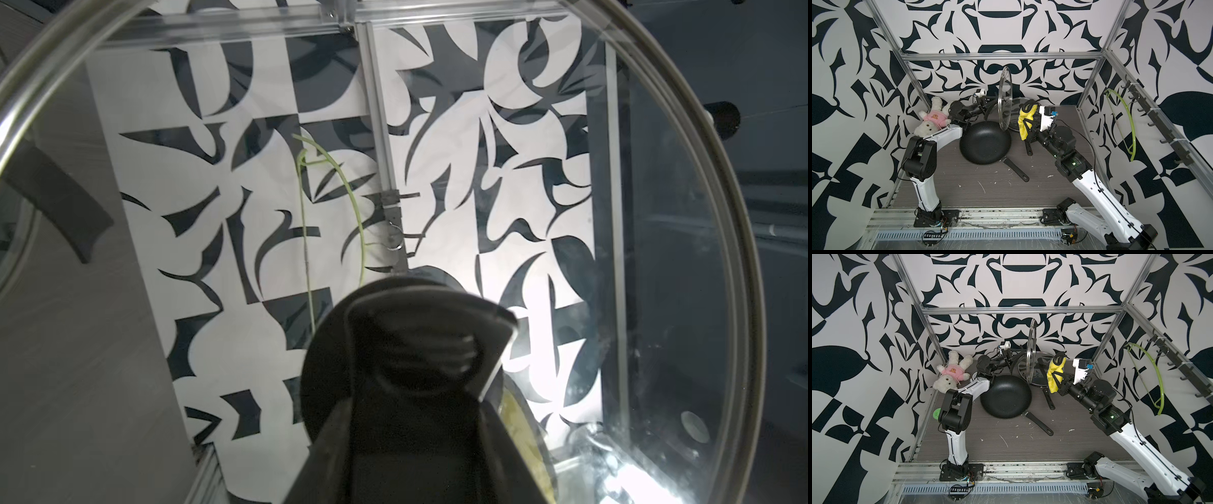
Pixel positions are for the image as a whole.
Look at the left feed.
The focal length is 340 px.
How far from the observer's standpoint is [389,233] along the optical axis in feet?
2.321

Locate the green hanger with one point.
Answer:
[304, 230]

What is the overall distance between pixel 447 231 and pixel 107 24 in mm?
653

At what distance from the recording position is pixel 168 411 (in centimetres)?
61.0

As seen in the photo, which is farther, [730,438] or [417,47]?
[417,47]

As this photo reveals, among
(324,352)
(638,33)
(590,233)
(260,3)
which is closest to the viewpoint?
(324,352)

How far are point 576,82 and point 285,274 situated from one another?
2.391ft

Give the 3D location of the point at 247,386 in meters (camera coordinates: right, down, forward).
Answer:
(-0.317, 0.253, 0.717)

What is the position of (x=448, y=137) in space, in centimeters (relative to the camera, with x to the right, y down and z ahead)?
(9.3, -22.5, 69.1)

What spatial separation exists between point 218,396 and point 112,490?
9.69 inches

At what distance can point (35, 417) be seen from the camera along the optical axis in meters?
0.374

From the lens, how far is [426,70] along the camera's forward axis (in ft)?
2.168

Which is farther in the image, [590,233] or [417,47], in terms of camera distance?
[590,233]

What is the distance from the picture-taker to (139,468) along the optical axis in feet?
1.708

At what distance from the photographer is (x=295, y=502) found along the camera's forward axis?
67mm

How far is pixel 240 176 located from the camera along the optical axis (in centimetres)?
63.5

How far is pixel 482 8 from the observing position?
2.113 ft

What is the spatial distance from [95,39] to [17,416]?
0.439m
